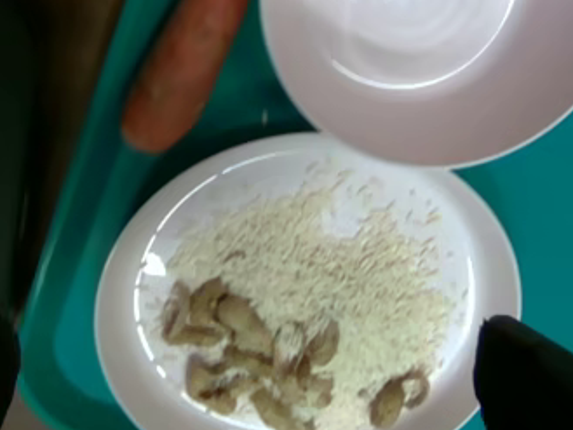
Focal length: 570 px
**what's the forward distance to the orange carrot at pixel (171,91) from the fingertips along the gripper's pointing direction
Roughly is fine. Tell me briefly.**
Estimated 120 millimeters.

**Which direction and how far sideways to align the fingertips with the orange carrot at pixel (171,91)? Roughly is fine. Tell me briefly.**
About 27 millimeters to the left.

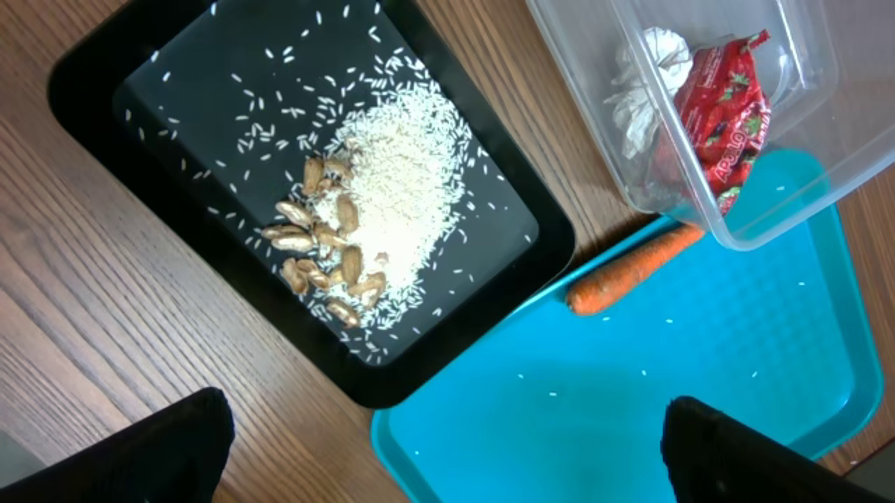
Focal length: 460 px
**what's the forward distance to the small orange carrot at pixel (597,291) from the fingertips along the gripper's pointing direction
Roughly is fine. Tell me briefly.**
Estimated 211 millimeters.

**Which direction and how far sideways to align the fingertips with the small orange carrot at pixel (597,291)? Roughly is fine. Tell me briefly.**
About 107 millimeters to the right.

